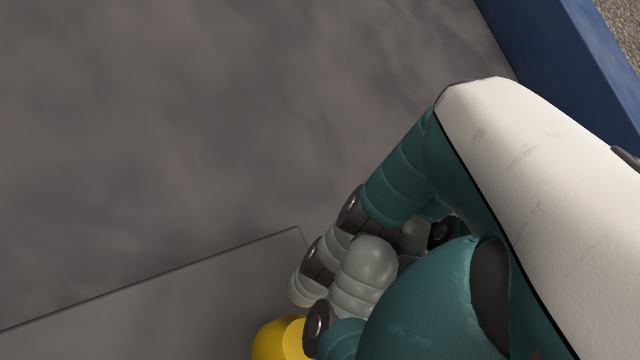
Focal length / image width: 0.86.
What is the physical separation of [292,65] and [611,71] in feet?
0.835

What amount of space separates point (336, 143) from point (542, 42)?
0.740 ft

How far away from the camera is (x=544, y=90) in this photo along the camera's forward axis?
17.20 inches

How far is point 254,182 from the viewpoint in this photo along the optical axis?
0.260 meters

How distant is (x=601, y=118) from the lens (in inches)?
16.16

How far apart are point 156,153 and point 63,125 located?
3.8 centimetres

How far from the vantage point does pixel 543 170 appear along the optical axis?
9.7cm

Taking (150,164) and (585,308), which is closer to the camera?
(585,308)

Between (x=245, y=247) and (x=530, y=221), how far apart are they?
15.0cm

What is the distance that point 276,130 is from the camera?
0.281m

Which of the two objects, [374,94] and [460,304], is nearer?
[460,304]

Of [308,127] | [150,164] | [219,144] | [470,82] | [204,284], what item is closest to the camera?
[470,82]

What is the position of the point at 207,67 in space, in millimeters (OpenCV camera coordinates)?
(-56, -56, 273)

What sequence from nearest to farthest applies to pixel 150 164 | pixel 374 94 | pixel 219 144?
pixel 150 164 < pixel 219 144 < pixel 374 94

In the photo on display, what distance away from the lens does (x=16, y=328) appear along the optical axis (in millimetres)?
168

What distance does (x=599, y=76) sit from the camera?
1.330 feet

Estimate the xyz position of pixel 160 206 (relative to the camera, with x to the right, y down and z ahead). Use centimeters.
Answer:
(-6.6, 1.1, 22.8)

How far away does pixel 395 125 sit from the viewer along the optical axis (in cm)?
33.8

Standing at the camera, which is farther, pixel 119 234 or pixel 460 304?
pixel 119 234

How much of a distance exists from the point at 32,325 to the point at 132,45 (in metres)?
0.135

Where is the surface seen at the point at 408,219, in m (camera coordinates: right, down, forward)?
(0.026, 0.012, 0.161)

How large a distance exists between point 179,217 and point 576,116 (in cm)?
32.6

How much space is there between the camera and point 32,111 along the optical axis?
21.4cm
